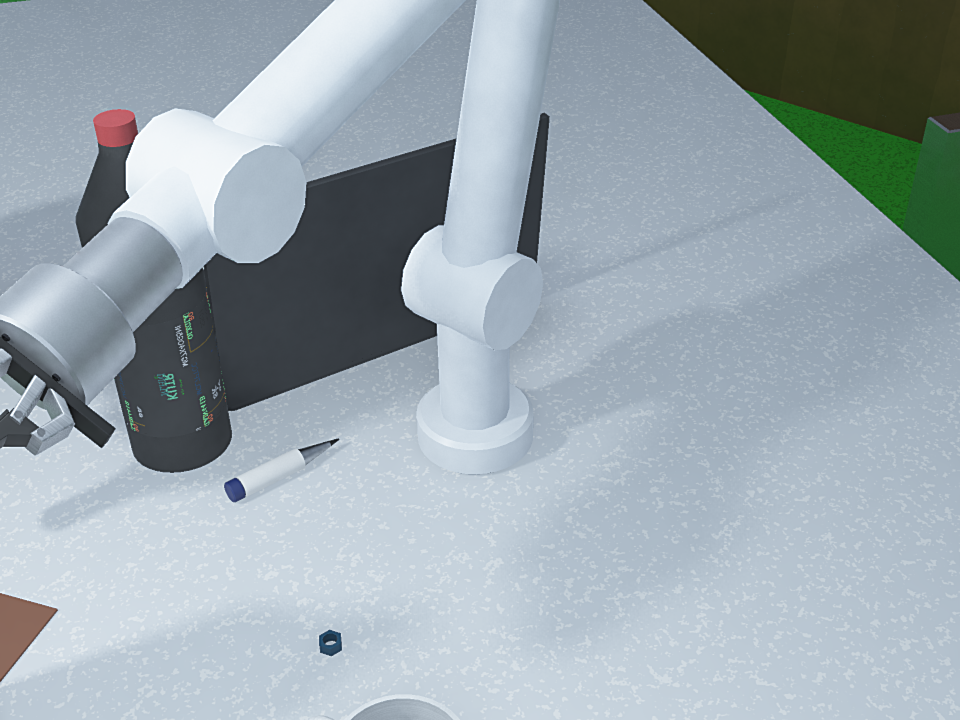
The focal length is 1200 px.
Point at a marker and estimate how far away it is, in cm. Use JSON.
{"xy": [273, 471], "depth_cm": 101.1}
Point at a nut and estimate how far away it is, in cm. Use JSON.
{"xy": [327, 638], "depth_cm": 88.2}
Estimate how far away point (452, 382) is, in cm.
99.8
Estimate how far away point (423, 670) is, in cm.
86.3
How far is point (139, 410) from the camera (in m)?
0.998
